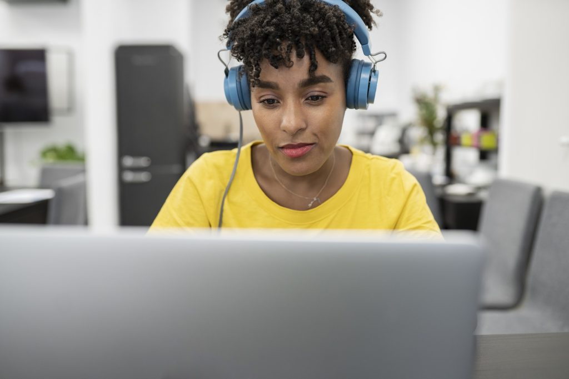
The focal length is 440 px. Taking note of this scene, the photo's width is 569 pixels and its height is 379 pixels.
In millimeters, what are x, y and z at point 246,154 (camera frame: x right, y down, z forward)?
(-93, -87, 1103)

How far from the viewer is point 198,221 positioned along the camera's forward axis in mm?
1007

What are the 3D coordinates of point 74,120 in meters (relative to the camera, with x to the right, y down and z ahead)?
(-2.07, -0.68, 4.39)

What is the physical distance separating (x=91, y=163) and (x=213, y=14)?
17.4 ft

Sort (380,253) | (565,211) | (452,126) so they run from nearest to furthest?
(380,253) < (565,211) < (452,126)

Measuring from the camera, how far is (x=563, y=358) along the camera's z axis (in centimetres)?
66

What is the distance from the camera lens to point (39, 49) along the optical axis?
397 centimetres

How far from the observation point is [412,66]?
687cm

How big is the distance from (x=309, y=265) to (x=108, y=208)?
3.12 metres

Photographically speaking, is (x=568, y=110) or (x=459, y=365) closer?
(x=459, y=365)

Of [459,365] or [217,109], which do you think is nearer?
[459,365]

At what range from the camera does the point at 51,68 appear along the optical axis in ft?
13.8

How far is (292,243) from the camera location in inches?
16.6

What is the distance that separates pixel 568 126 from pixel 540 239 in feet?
2.70

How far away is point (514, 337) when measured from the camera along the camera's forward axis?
74 cm

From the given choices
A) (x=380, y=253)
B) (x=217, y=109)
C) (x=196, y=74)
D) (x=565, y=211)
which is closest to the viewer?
(x=380, y=253)

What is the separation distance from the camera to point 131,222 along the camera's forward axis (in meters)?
3.36

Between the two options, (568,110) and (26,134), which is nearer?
(568,110)

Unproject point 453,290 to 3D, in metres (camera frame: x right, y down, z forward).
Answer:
(0.16, 0.10, 0.42)

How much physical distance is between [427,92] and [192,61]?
4.16 m

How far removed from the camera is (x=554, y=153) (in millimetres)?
2113

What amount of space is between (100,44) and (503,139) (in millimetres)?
2603

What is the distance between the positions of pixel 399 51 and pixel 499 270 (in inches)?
256
